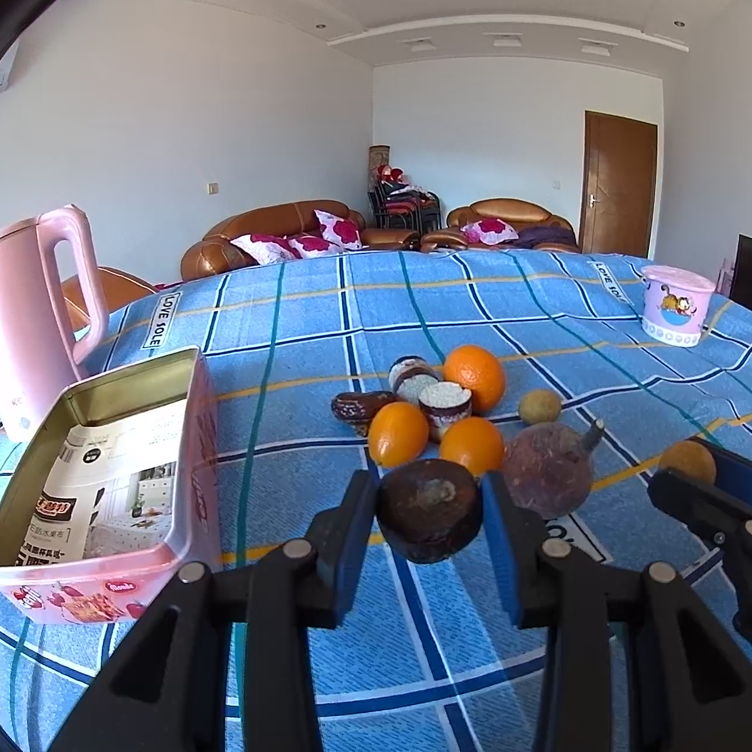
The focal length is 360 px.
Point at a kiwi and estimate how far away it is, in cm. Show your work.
Pixel: (539, 406)
Endpoints: (517, 410), (562, 402)
Apparent size = sqrt((562 - 517)^2 + (410 - 402)^2) = 46 px
True size: about 3.1 cm
Depth = focal length * true size / apparent size = 360 * 3.1 / 46 = 24.3 cm
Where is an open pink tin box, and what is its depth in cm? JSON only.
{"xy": [143, 552], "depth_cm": 9.3}
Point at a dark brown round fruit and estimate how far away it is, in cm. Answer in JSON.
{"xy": [430, 511], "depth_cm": 10.8}
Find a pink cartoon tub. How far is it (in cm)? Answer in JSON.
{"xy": [676, 305], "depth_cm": 34.5}
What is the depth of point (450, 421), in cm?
21.3
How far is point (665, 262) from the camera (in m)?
3.239
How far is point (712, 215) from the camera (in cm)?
225.4
